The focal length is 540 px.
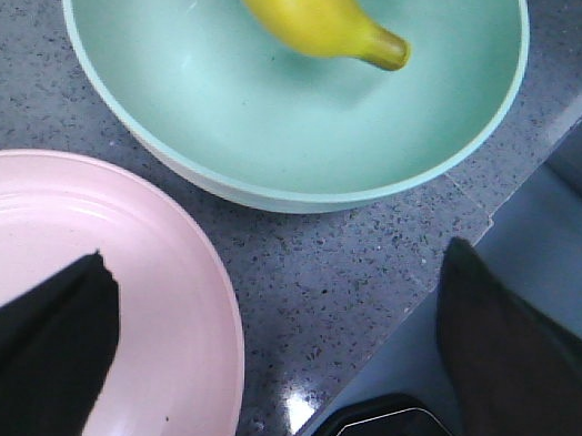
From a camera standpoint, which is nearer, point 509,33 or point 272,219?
point 509,33

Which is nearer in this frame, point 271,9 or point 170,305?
point 271,9

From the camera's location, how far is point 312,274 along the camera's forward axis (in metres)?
0.279

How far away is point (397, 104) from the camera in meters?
0.277

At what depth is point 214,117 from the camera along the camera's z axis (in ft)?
0.926

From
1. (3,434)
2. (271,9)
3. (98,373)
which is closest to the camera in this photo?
(3,434)

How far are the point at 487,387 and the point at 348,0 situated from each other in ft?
0.568

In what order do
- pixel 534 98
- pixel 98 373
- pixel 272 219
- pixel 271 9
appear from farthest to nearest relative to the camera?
pixel 534 98, pixel 272 219, pixel 271 9, pixel 98 373

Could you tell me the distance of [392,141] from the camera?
10.47 inches

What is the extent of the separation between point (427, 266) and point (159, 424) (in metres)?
0.150

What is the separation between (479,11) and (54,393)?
0.242 m

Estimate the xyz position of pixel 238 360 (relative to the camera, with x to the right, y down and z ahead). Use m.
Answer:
(-0.023, 0.060, 0.239)

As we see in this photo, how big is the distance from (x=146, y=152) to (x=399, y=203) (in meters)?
0.139

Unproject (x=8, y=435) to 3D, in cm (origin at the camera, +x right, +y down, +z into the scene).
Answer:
(-3.8, 2.9, 7.6)

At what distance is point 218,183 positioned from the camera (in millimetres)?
188

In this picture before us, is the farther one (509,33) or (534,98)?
(534,98)

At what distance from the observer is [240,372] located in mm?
239

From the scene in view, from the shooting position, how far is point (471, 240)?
0.976 ft

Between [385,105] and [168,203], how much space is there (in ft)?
0.399

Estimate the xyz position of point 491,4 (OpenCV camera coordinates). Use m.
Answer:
(0.092, -0.098, 0.246)

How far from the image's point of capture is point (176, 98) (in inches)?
10.79

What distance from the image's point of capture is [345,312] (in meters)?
0.276

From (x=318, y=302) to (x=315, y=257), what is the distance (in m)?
0.022
